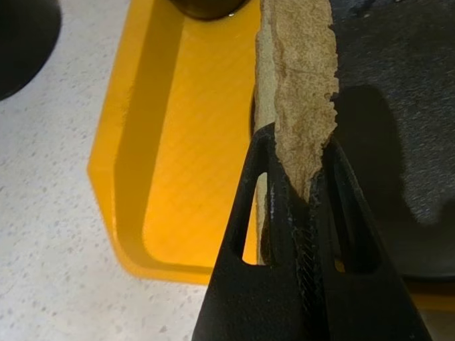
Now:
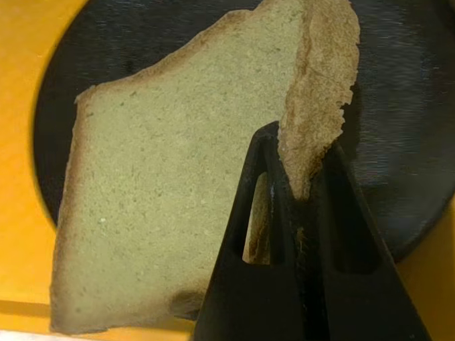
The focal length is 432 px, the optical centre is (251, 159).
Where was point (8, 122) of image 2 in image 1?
[221, 135]
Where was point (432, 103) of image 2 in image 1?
out of view
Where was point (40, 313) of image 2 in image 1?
hidden
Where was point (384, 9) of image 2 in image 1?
out of view
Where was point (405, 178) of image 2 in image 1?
out of view
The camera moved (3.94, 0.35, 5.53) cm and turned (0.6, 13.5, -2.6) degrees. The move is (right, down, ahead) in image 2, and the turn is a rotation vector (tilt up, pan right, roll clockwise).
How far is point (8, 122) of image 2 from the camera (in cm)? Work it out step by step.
In image 1: (221, 135)
Lens distortion: small
Corrected for the turn = (221, 135) rotated by (-0.6, -13.5, 2.6) degrees = (116, 135)
Shift in x = 116 − 8 = 108 px
Pixels from centre = 116 − 251 = -135 px
Depth = (focal length × move right − pixels from centre × move ahead) / shift = (432 × 3.94 − (-135) × 5.53) / 108 = (1702.08 − (-746.55)) / 108 = 2448.63 / 108 = 22.7 cm
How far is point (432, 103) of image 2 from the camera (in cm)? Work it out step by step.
In image 1: out of view, so can't triangulate
Estimated depth ≈ 17.1 cm
